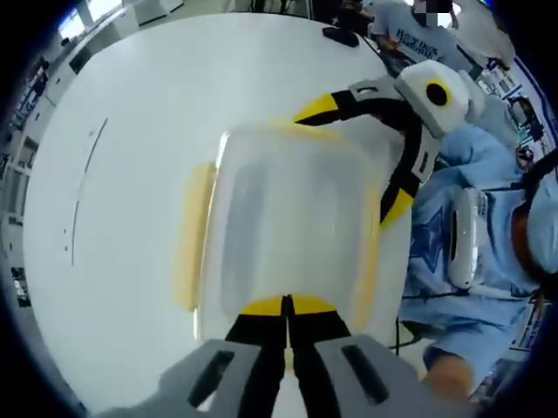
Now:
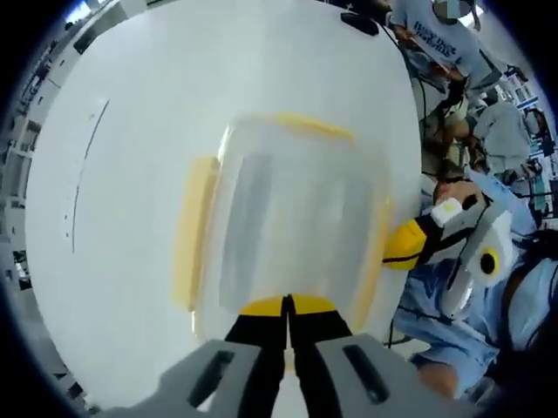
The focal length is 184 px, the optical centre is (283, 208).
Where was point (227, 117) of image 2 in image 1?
[222, 125]
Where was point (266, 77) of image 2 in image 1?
[258, 88]
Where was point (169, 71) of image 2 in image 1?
[167, 83]
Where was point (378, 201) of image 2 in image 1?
[370, 201]
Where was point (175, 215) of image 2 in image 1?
[172, 219]
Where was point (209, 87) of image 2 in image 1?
[205, 98]
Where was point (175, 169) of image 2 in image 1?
[173, 174]
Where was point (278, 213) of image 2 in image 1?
[273, 215]
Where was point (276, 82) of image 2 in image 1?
[268, 93]
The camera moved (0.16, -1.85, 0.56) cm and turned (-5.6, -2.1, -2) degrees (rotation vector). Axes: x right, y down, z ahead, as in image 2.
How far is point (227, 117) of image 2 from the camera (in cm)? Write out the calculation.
In image 1: (222, 125)
Lens distortion: too large to triangulate
Depth: about 19.8 cm
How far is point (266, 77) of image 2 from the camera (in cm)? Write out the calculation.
In image 1: (258, 88)
Lens distortion: too large to triangulate
Depth: about 20.6 cm
